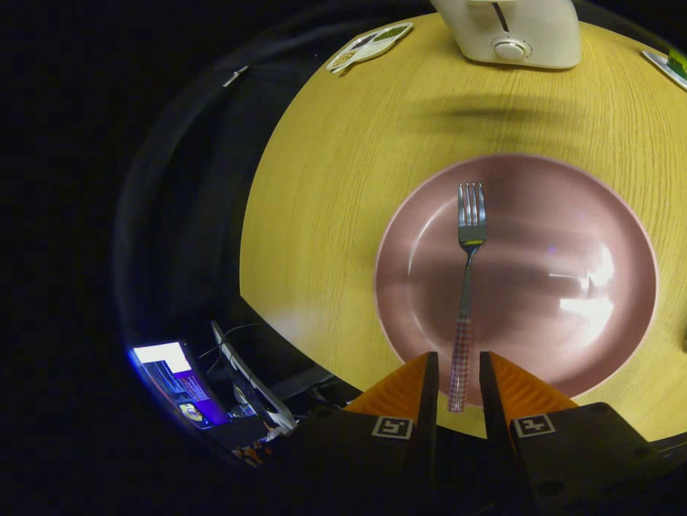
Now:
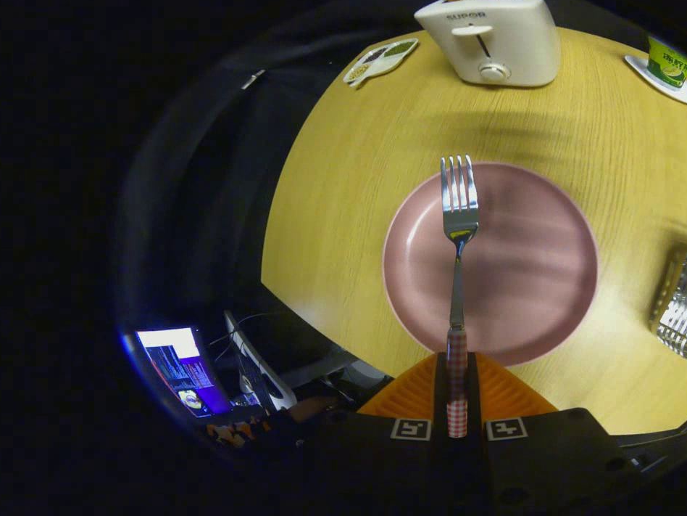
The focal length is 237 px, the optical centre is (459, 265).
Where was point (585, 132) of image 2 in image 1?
[620, 124]
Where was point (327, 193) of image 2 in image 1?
[303, 194]
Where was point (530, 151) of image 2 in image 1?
[560, 141]
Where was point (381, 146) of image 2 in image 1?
[367, 135]
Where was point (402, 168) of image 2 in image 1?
[394, 161]
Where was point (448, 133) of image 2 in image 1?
[453, 118]
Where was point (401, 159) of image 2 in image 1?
[392, 149]
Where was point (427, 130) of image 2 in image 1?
[425, 114]
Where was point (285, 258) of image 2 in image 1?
[261, 270]
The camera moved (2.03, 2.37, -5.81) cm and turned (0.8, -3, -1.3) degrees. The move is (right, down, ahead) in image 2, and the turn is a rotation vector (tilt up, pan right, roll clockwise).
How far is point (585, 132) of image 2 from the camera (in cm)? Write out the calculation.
In image 1: (620, 124)
Lens distortion: too large to triangulate
Depth by eye ≈ 19.0 cm
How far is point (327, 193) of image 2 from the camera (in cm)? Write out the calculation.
In image 1: (303, 194)
Lens distortion: too large to triangulate
Depth by eye ≈ 31.9 cm
